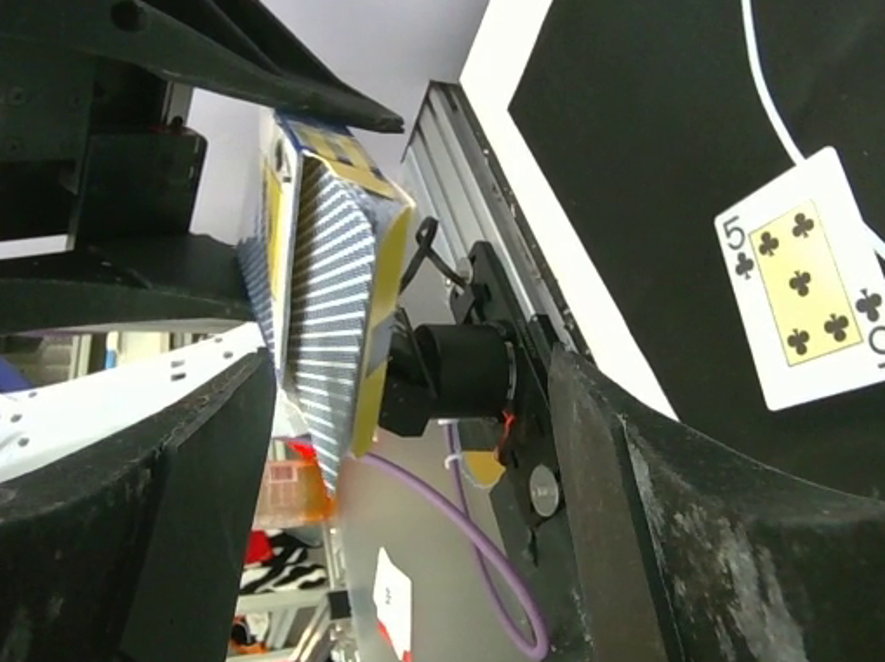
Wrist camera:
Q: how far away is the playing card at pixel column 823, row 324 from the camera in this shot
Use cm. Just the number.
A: 25.5
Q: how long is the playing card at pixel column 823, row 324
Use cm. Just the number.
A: 8.7
